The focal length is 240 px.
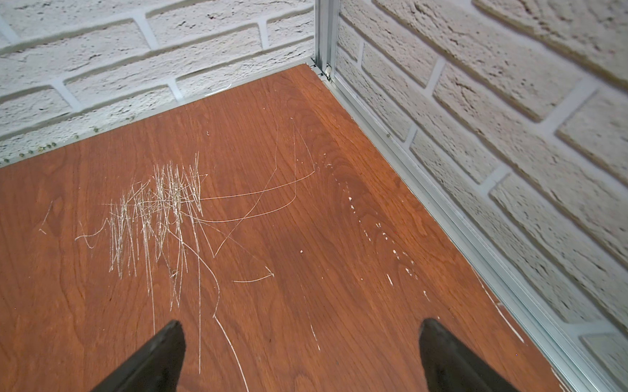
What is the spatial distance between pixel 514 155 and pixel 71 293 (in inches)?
18.60

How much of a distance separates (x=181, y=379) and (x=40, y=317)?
17.0 cm

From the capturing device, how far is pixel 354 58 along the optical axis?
0.421 m

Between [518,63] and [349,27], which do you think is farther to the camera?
[349,27]

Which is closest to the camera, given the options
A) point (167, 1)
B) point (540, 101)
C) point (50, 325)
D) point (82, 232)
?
point (540, 101)

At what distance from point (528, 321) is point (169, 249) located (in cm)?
37.9

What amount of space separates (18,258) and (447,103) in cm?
52.9

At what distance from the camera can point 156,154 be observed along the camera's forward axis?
34.8 cm

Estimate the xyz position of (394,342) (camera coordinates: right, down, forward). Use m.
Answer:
(0.073, 0.125, 0.224)

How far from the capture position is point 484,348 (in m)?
0.221

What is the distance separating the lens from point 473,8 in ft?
0.746

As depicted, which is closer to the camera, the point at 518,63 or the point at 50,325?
the point at 518,63

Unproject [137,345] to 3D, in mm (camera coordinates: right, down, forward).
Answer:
(-169, 133, 224)

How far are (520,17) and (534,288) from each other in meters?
0.243

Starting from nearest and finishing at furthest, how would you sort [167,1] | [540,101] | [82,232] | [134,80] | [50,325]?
[540,101], [50,325], [82,232], [167,1], [134,80]

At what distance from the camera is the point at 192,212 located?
0.976ft

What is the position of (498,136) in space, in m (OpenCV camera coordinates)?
(0.182, -0.055, 0.247)

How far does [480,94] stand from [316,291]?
248 mm

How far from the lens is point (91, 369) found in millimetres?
215

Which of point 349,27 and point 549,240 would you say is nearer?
point 549,240

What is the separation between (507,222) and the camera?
0.883ft

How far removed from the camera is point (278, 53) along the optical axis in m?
0.454

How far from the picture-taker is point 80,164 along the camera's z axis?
0.341 meters
